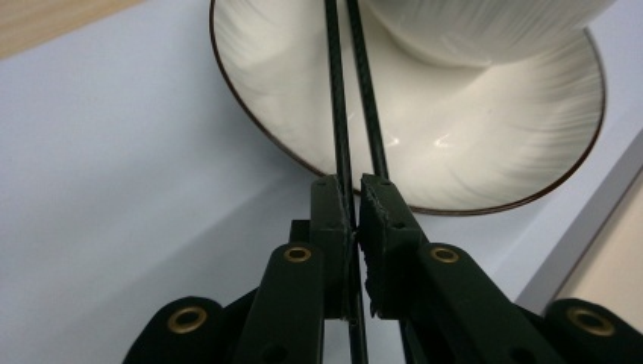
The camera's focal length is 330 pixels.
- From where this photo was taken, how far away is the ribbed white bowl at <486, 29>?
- 11.9 centimeters
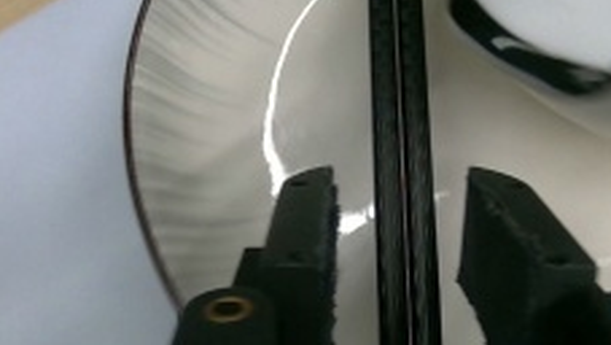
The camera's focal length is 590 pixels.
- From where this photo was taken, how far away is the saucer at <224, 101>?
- 13.8 centimeters
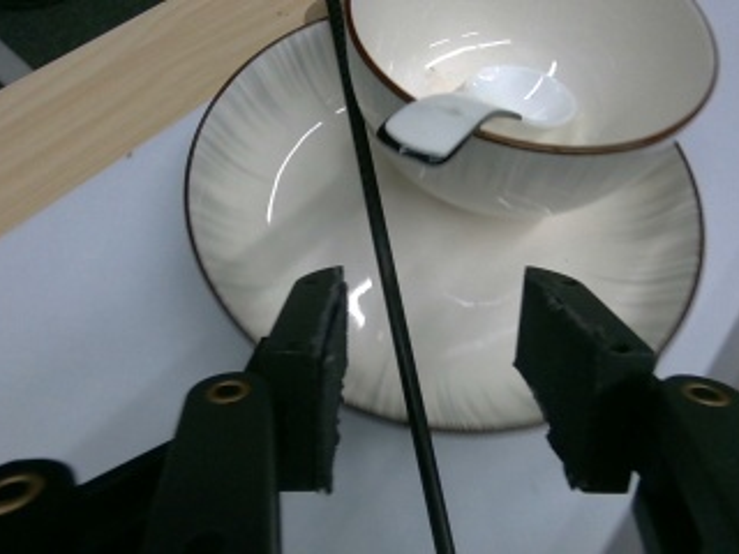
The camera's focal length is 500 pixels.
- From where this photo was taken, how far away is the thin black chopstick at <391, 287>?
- 18.3 centimeters
